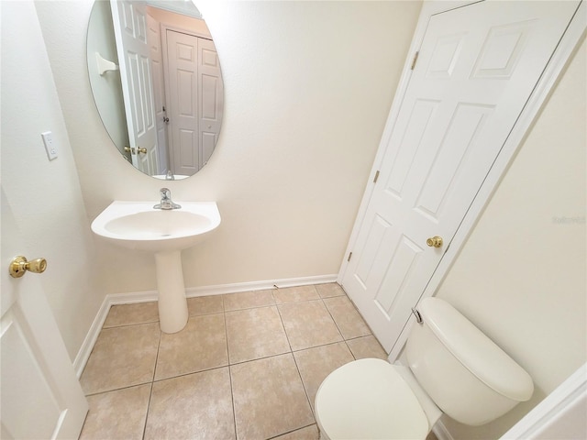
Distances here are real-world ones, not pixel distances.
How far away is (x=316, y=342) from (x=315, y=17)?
189 centimetres

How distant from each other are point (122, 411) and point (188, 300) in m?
0.71

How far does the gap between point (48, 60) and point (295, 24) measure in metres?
1.10

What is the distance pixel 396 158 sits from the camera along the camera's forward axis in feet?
4.76

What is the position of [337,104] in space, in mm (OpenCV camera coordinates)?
(262, -692, 1408)

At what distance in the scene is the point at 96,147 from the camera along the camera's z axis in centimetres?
118

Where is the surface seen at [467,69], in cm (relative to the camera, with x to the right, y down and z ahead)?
(77, -67, 104)

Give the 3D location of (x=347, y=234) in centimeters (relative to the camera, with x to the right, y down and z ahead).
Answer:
(44, 12, 192)

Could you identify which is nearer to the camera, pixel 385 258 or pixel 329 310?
pixel 385 258

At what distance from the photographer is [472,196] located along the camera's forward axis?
3.37 feet

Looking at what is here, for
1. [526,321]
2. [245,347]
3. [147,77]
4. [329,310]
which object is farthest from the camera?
[329,310]

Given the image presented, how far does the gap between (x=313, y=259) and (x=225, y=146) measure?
44.5 inches

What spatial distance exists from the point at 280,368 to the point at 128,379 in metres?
0.80

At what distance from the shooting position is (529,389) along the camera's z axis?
771mm

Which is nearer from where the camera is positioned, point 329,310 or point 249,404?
point 249,404

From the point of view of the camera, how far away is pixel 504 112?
913mm

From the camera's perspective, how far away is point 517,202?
2.93 ft

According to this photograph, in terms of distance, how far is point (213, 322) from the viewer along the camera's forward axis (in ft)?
5.28

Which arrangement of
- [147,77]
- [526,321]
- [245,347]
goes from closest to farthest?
1. [526,321]
2. [147,77]
3. [245,347]

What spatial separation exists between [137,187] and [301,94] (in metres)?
1.06

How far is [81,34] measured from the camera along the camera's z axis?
1.01m

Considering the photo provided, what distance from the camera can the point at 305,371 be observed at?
1.39 metres
